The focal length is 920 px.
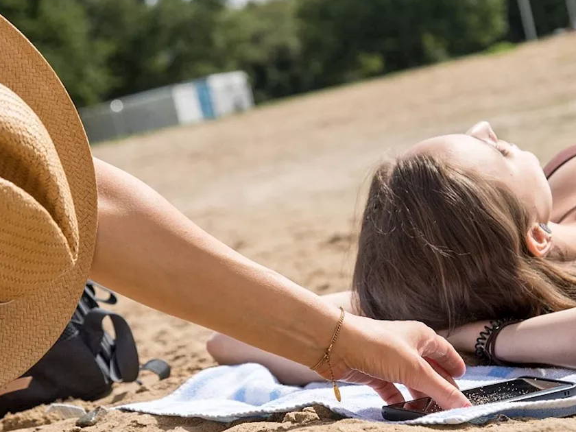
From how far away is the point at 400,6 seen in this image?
50.4 meters

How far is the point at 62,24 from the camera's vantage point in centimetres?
3635

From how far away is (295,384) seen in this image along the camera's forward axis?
3.03 m

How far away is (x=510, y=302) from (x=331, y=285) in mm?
1755

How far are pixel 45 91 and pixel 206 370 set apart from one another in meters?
1.52

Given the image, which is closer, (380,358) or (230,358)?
(380,358)

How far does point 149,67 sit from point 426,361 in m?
44.7

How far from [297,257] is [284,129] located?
40.4ft

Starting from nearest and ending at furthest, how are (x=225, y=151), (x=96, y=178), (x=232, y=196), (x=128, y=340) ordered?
(x=96, y=178) → (x=128, y=340) → (x=232, y=196) → (x=225, y=151)

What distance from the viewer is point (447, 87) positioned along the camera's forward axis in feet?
60.1

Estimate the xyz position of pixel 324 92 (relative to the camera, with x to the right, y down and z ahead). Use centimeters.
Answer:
(108, -362, 2705)

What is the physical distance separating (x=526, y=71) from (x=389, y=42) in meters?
33.8

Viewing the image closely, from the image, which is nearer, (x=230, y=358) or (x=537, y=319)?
(x=537, y=319)

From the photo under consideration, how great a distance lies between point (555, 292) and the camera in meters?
2.75

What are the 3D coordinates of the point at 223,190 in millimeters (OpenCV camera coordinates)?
(-804, -310, 11383)

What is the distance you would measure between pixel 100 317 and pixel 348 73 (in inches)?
1882

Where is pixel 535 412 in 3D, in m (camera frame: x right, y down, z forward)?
(0.60, 0.48, 2.23)

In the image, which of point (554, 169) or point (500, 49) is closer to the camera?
point (554, 169)

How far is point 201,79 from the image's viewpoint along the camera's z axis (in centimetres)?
4489

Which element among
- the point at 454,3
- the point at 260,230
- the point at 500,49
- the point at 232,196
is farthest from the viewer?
the point at 454,3

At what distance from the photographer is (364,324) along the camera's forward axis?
211 cm

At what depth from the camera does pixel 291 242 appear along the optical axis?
20.7 ft

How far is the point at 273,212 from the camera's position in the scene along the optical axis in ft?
27.9
